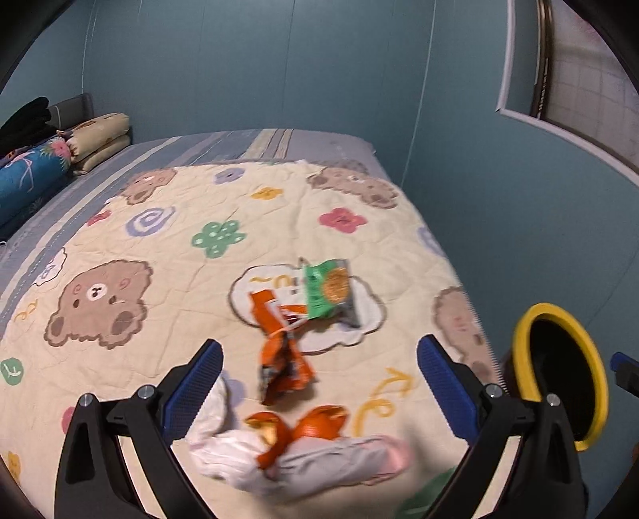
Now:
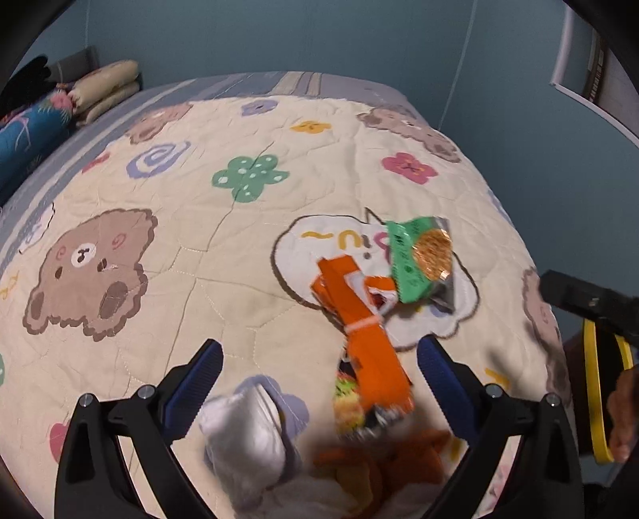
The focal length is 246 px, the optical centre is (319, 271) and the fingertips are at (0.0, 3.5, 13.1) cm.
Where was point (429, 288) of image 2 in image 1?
[332, 310]
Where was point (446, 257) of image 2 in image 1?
[343, 287]
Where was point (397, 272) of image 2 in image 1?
[308, 300]
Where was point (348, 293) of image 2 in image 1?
[267, 314]
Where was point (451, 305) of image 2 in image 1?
[356, 322]
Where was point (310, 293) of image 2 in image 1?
[252, 318]
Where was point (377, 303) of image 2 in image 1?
[290, 321]
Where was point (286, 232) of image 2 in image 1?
[240, 279]
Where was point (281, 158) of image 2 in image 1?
[242, 222]
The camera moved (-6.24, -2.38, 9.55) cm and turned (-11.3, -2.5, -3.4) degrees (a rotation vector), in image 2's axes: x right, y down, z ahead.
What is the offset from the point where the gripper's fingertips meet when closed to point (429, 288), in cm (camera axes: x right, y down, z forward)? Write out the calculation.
Match in image 1: (332, 310)
Lens distortion: too large to triangulate
Depth by eye ≈ 18.1 cm
Right of the camera ≈ 8.7 cm
Down from the camera ≈ 1.4 cm
Offset = (right, down, depth) − fingertips = (8.7, 1.4, 18.1) − (0.0, 3.5, 13.1) = (8.7, -2.1, 5.0) cm
Between the fingers? no
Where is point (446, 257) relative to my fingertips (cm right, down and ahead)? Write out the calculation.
Match in image 1: (343, 287)
Lens distortion: too large to triangulate
Depth by eye ≈ 18.0 cm
Right of the camera ≈ 10.3 cm
Down from the camera ≈ -1.2 cm
Offset = (right, down, depth) − fingertips = (10.3, -1.2, 18.0) − (0.0, 3.5, 13.1) = (10.3, -4.7, 4.9) cm
Between the fingers? no
